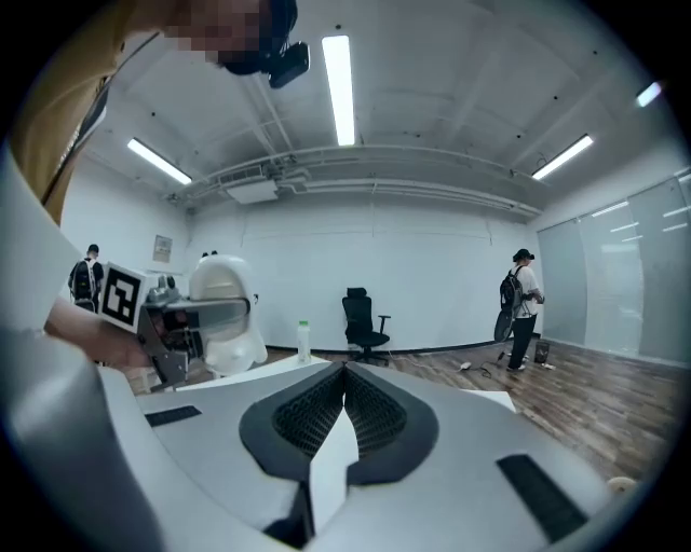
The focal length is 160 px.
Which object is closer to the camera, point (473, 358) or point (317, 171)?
point (473, 358)

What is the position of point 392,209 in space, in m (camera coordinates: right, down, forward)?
(0.853, -1.329, 2.818)

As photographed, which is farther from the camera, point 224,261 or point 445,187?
point 445,187

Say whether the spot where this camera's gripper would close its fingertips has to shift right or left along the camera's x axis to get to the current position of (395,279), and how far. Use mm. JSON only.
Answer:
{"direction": "right", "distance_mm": 843}

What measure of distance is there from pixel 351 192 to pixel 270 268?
2.090 m

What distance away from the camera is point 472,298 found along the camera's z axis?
2.598m

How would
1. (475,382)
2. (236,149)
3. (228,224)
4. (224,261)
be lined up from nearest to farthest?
(224,261), (475,382), (236,149), (228,224)

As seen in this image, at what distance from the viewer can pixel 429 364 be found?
2123 millimetres

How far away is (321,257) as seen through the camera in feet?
9.151

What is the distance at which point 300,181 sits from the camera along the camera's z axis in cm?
235.8

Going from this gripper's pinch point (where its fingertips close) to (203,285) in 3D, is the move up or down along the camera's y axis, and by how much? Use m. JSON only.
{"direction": "up", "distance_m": 0.048}

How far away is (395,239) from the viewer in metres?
2.761

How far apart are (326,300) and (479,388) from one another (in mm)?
2489

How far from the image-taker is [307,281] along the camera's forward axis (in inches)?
108.71

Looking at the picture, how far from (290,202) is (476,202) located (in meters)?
3.544

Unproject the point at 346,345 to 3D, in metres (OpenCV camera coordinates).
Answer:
(-0.006, 1.088, 2.649)

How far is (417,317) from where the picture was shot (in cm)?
262.9

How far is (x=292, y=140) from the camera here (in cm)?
216.1

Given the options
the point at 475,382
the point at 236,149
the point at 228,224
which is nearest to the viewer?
the point at 475,382

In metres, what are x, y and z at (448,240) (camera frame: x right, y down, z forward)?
(1.911, -0.756, 2.716)

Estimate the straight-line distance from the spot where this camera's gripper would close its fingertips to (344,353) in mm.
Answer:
2767

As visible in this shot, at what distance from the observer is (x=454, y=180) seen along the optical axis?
2.530 m

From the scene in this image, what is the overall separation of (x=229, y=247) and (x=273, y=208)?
1219mm

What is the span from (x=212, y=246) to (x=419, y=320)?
443.1 cm

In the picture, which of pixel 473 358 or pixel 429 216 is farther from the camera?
pixel 429 216

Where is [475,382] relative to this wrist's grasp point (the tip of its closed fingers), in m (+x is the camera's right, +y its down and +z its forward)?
(1.591, 1.187, 1.386)

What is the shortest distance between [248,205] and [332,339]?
3.164m
